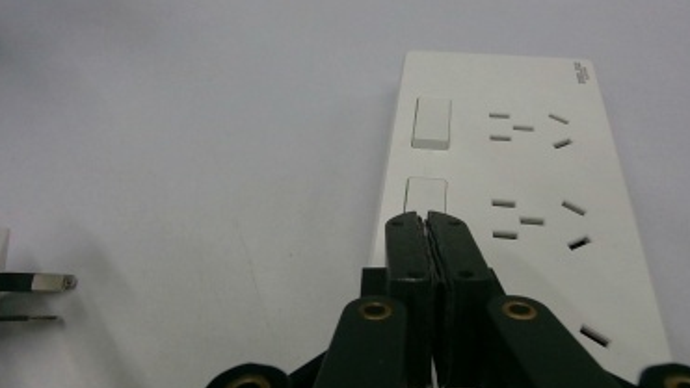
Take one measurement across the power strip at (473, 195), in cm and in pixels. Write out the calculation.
True size ≈ 8.3 cm
Edge pixels: (386, 180), (635, 225)
Size in pixels = √((635 - 386)² + (225 - 180)²) = 253 px
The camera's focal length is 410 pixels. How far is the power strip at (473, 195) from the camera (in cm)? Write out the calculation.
Depth = focal length × true size / size in pixels = 410 × 8.3 / 253 = 13.5 cm
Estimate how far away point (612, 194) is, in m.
0.14
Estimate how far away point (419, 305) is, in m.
0.08
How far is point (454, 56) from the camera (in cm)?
18.4
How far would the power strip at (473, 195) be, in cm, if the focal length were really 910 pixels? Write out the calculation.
Depth = focal length × true size / size in pixels = 910 × 8.3 / 253 = 29.9 cm
